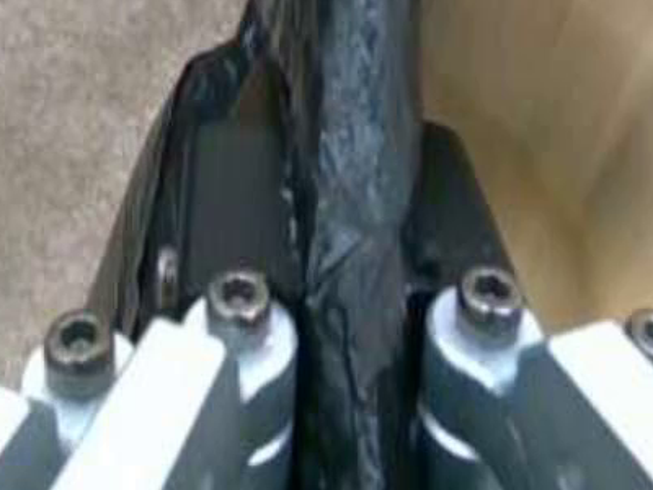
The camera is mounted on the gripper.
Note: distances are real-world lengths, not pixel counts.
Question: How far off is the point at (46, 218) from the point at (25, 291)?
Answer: 4.2 centimetres.

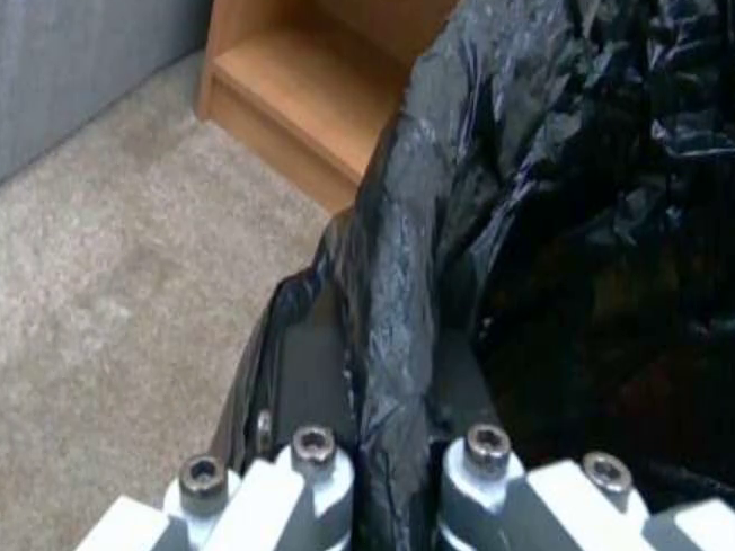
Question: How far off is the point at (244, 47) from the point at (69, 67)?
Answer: 24.4 centimetres.

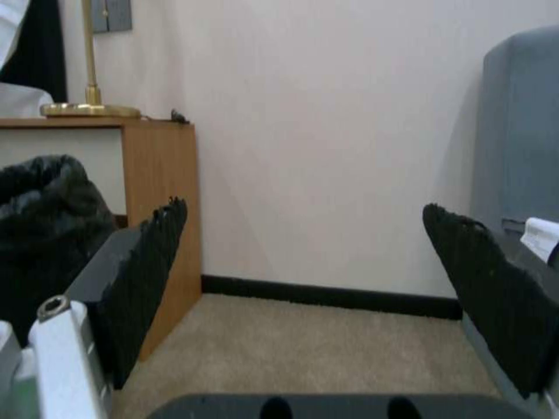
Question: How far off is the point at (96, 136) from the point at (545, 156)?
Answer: 97.0 centimetres.

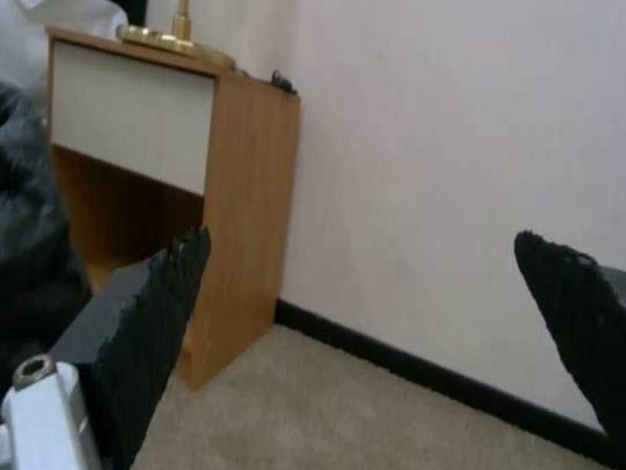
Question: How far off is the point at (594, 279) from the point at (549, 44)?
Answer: 79.0 centimetres.

